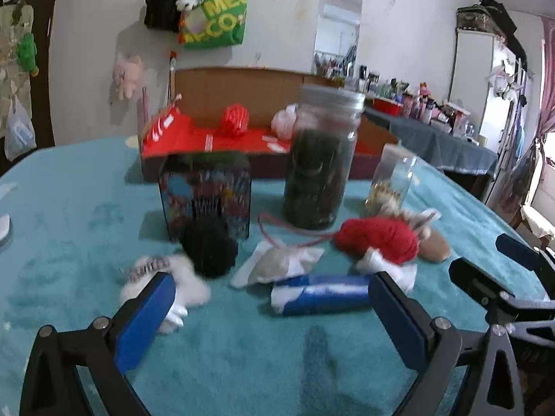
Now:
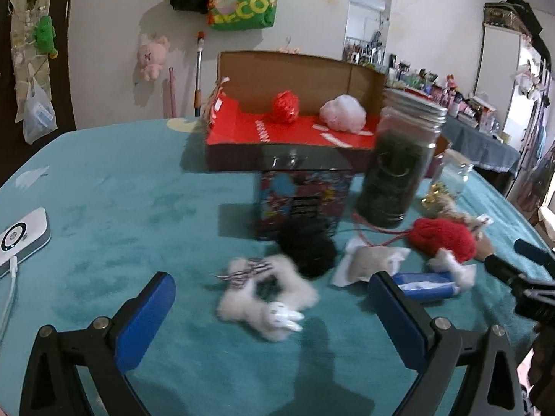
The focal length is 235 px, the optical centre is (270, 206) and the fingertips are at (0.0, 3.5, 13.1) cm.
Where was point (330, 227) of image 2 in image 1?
[234, 228]
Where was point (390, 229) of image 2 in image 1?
[317, 231]
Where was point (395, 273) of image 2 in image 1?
[296, 273]
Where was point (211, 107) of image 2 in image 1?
[157, 123]
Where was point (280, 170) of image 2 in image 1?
[174, 171]
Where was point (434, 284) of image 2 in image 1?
[351, 287]
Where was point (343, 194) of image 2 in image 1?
[243, 194]
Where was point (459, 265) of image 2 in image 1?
[391, 265]
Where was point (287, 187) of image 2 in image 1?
[183, 188]
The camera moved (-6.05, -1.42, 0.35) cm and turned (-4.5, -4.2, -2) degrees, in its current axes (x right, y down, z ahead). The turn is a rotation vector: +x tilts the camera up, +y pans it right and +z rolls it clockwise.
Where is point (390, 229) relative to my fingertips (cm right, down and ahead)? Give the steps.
Same point in image 1: (317, 231)
Lens distortion: too large to triangulate
Depth by eye ≈ 21.2 cm
Right of the camera ≈ 12.0 cm
Down from the camera ≈ 2.3 cm
Offset = (right, down, depth) − fingertips = (12.0, 2.3, 21.2) − (0.0, 3.5, 13.1) = (12.0, -1.2, 8.1) cm
Would the fingertips close on that exact spot? no
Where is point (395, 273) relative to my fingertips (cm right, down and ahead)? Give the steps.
Same point in image 1: (296, 273)
Lens distortion: too large to triangulate
Depth by eye ≈ 14.2 cm
Right of the camera ≈ 8.7 cm
Down from the camera ≈ 4.6 cm
Offset = (right, down, depth) − fingertips = (8.7, 4.6, 14.2) − (0.0, 3.5, 13.1) = (8.7, 1.1, 1.1) cm
Would the fingertips close on that exact spot? no
